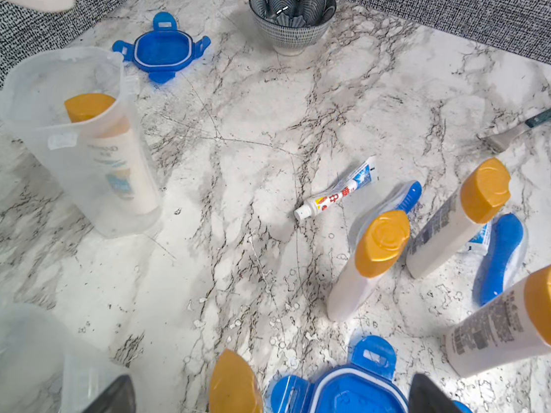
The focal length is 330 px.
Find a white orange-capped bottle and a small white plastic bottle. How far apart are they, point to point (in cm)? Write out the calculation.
White orange-capped bottle: at (539, 316), depth ≈ 18.2 cm
Small white plastic bottle: at (384, 240), depth ≈ 19.0 cm
Difference across the image ≈ 9.0 cm
Depth difference = 19.0 - 18.2 = 0.8 cm
Distance = √(difference across the image² + depth difference²) = √(9.0² + 0.8²) = 9.0 cm
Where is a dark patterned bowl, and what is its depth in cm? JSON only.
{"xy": [291, 4], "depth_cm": 46.9}
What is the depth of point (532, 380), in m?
0.264
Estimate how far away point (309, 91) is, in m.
0.422
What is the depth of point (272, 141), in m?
0.375
